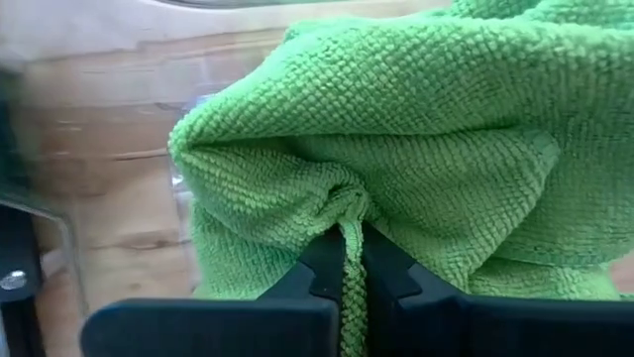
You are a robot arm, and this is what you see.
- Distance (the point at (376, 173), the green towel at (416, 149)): 1.4 centimeters
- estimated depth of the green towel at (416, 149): 9.3 centimeters
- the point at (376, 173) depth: 9.8 centimeters
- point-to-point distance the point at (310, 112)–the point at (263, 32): 10.5 centimeters
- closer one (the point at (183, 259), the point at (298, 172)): the point at (298, 172)
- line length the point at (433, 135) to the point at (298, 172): 4.1 centimeters
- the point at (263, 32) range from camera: 16.6 centimeters
